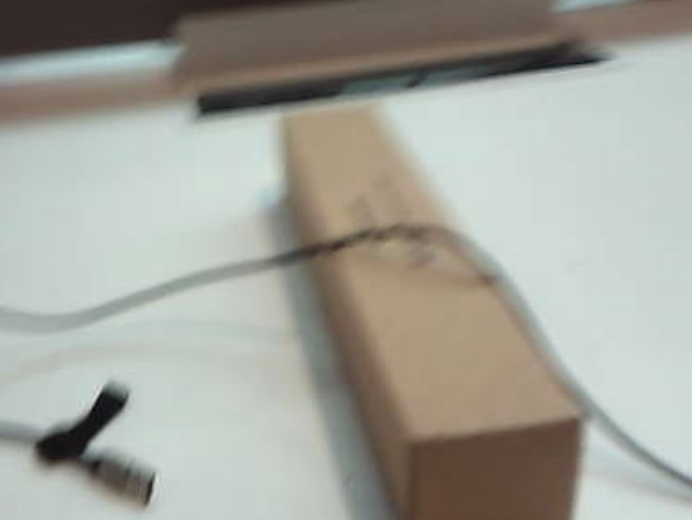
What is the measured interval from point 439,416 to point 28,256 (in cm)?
31.4

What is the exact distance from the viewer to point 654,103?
690mm

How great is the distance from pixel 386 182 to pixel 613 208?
185 millimetres

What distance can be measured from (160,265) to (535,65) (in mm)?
425

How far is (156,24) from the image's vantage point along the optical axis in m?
0.755

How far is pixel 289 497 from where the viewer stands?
36.0 cm

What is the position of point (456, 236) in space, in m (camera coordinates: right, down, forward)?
(0.053, -0.012, 0.410)

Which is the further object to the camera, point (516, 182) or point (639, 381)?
point (516, 182)

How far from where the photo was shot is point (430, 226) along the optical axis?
41.6 centimetres

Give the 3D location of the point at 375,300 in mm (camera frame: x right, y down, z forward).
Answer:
(13, 18, 368)

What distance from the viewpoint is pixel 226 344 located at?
44.2cm

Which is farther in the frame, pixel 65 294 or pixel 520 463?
pixel 65 294

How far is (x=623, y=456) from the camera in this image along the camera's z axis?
1.265 ft

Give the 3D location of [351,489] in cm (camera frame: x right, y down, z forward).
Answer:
(0.2, 9.9, 36.4)

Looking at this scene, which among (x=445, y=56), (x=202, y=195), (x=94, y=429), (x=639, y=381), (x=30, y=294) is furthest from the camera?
(x=445, y=56)

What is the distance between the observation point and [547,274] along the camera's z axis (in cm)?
49.9

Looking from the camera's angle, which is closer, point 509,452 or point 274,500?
point 509,452

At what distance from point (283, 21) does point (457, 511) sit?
537 mm

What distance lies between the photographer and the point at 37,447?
373mm

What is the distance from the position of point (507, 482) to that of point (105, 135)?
17.90 inches

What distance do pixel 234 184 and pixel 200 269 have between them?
10.4 cm

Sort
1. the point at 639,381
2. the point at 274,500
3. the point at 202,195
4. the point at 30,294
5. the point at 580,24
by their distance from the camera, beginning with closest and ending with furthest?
1. the point at 274,500
2. the point at 639,381
3. the point at 30,294
4. the point at 202,195
5. the point at 580,24

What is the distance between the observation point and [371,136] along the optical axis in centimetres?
49.9
